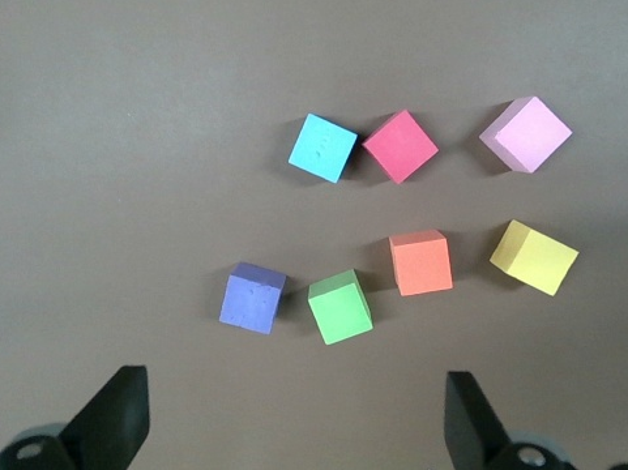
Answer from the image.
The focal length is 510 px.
Prompt: In a NumPy image array indexed as img[row, col] with row 0 at the top, is the row index of the orange block located at (419,253) larger than that of the blue block located at (323,145)?
Response: yes

Prompt: When the blue block located at (323,145) is pulled away from the orange block located at (419,253), which side of the blue block located at (323,145) goes first, left or right?
Response: left

Prompt: After turning this image a quarter turn clockwise, is the blue block located at (323,145) below or above the orange block located at (419,253)?
Response: above

Prompt: If you convert top-origin pixel y to y-up coordinates using y' = height - y, which has the larger y', the orange block located at (419,253) or the blue block located at (323,145)?
Response: the blue block

